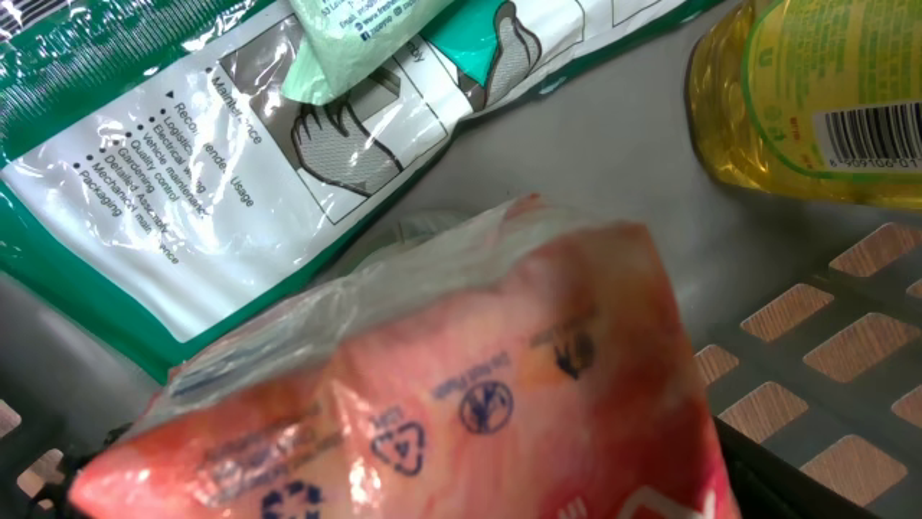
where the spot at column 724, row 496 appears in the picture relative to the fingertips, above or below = below
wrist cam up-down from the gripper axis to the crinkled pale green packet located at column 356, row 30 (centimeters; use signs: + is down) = -7.2
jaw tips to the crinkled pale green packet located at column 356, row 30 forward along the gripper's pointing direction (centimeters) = 3.9
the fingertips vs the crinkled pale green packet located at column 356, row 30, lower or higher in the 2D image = lower
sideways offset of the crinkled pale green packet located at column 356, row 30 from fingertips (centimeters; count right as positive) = -2.1
